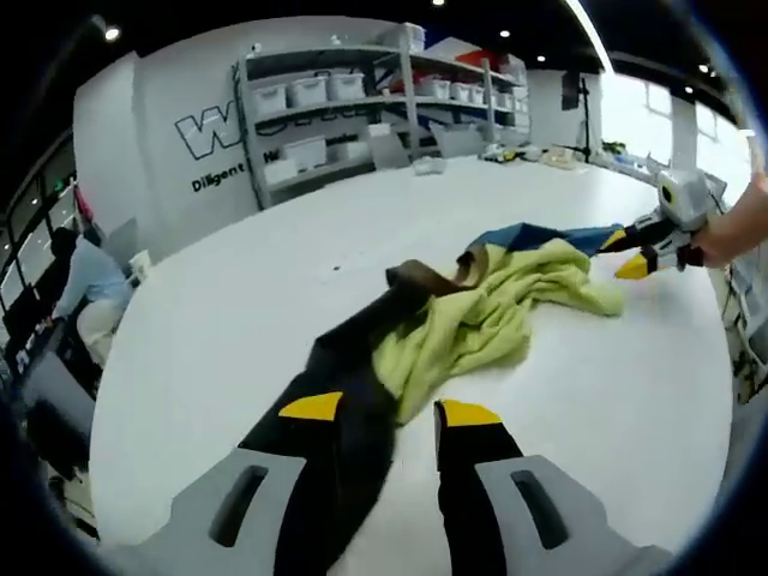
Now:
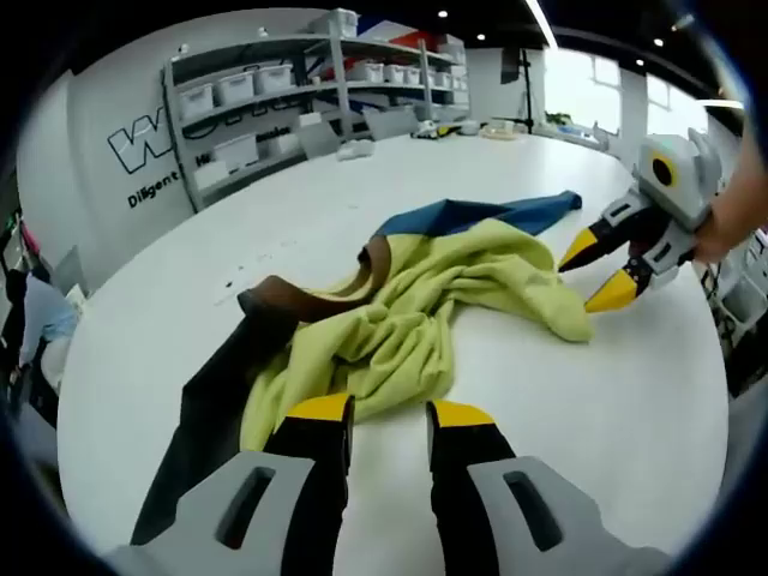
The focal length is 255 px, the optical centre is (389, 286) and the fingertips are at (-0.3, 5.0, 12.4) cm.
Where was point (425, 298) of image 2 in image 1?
[516, 292]
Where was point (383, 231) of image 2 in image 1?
[480, 241]
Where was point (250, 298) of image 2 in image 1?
[398, 273]
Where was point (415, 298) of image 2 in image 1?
[508, 291]
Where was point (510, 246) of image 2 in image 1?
[570, 260]
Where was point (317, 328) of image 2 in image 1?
[450, 299]
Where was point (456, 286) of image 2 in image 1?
[536, 287]
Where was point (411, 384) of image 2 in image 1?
[508, 343]
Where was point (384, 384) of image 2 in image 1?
[490, 341]
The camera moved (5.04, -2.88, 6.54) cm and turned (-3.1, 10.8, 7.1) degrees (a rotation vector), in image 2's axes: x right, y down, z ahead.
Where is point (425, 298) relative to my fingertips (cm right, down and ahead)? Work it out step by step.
In image 1: (516, 292)
Lens distortion: too large to triangulate
Depth by eye ≈ 17.7 cm
Right of the camera = (x − centre x) × depth / focal length = (425 − 389) × 17.7 / 255 = 2.5 cm
Down from the camera = (y − centre y) × depth / focal length = (298 − 286) × 17.7 / 255 = 0.8 cm
From the fingertips = (right, down, depth) − fingertips = (2.5, 0.8, 17.7) − (-0.3, 5.0, 12.4) = (2.8, -4.2, 5.3) cm
Between the fingers? no
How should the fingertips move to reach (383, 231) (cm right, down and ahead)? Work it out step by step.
In image 1: (480, 241)
Lens distortion: too large to triangulate
Depth by eye ≈ 23.4 cm
Right of the camera ≈ -0.5 cm
Down from the camera ≈ -5.2 cm
From the fingertips = (right, down, depth) − fingertips = (-0.5, -5.2, 23.4) − (-0.3, 5.0, 12.4) = (-0.2, -10.2, 11.0) cm
Between the fingers? no
